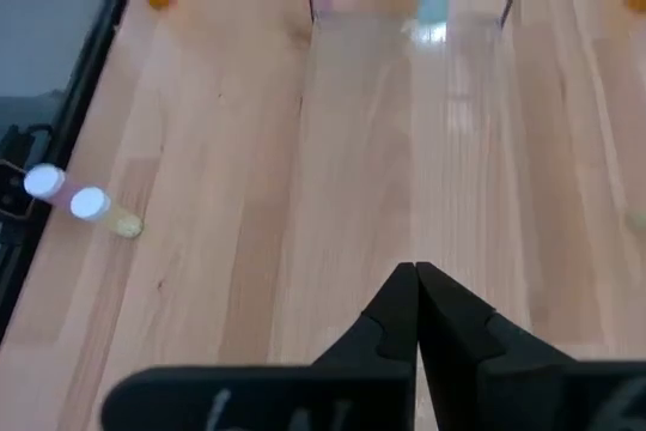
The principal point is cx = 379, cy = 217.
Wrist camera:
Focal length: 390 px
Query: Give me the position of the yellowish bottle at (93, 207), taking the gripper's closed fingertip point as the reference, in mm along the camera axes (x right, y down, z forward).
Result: (-241, -26, 204)
